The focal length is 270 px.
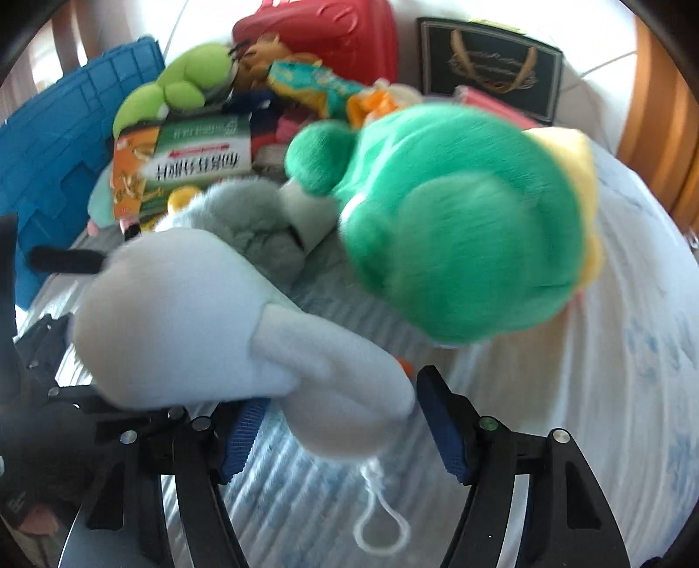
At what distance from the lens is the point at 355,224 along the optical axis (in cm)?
9.4

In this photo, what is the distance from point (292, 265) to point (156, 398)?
111 millimetres

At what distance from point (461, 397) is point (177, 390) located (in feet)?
0.320

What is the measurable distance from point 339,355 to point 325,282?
90mm

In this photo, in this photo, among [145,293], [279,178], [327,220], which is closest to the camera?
[145,293]

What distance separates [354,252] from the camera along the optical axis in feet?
0.322

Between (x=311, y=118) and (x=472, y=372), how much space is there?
10.32 inches

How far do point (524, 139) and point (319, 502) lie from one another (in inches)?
6.76

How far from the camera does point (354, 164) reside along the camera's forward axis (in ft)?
0.351

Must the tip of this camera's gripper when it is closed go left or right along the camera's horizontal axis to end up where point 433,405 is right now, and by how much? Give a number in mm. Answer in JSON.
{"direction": "right", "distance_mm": 33}

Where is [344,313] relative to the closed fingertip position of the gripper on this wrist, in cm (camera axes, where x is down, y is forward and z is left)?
(-2.8, 2.6, 0.1)

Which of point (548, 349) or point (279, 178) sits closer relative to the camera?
point (548, 349)

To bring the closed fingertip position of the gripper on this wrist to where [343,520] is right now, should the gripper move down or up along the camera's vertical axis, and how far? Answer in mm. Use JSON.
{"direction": "down", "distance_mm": 65}

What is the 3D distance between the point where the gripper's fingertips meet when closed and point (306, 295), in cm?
5.8

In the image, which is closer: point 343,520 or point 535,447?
point 535,447

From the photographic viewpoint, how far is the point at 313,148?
108 mm

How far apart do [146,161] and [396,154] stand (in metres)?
0.240

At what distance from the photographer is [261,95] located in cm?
22.4

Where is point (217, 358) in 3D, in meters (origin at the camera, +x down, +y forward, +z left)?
(0.018, 0.072, 0.038)

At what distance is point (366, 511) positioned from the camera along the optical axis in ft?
0.309

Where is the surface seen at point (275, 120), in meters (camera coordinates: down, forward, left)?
(-0.185, 0.230, 0.072)

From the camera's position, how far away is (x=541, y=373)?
4.59 inches

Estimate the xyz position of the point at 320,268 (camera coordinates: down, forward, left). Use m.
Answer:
(-0.020, 0.177, 0.016)

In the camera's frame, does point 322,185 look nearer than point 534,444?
No

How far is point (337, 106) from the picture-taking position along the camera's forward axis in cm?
18.7

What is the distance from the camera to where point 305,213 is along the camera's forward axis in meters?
0.160

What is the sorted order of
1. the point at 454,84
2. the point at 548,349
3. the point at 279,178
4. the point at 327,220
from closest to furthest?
the point at 548,349 → the point at 327,220 → the point at 279,178 → the point at 454,84
